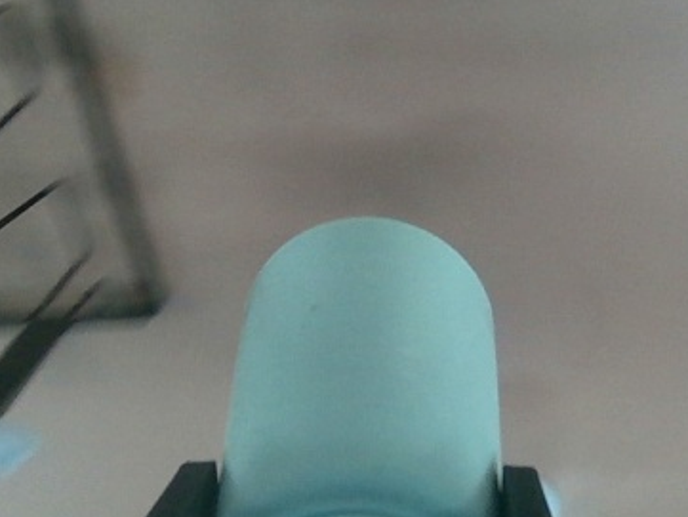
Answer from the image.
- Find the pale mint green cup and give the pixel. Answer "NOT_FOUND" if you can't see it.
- (357, 420)
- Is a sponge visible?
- No.
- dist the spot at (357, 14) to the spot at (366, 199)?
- 4 in.
